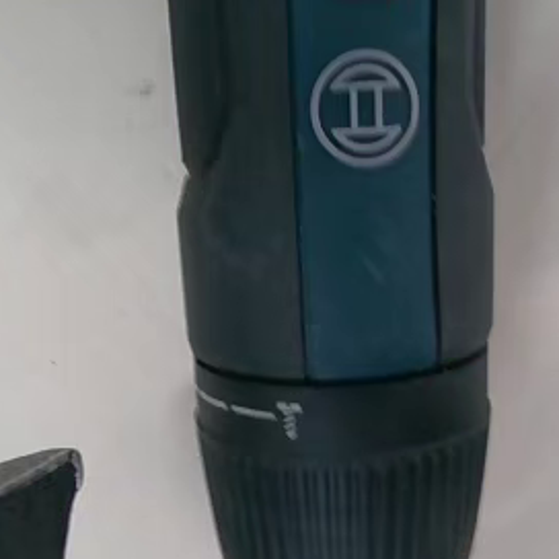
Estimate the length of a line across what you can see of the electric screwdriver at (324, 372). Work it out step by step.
Physical span ≈ 3.5 cm
Opposite edges: (195, 375), (485, 369)
Apparent span = √((485 - 195)² + (375 - 369)²) = 290 px
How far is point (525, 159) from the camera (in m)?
0.11
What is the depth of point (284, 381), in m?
0.09
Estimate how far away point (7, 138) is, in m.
0.11
